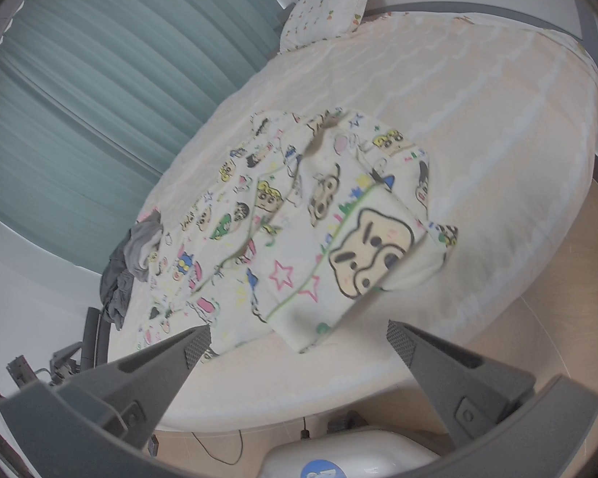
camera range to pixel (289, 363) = 15.1 centimeters
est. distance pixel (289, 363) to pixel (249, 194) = 23.1 centimeters
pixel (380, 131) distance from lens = 18.6 centimeters
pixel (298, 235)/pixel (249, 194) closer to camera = pixel (298, 235)
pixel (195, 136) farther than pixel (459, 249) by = 90.9 centimeters
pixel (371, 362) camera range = 12.3 centimeters
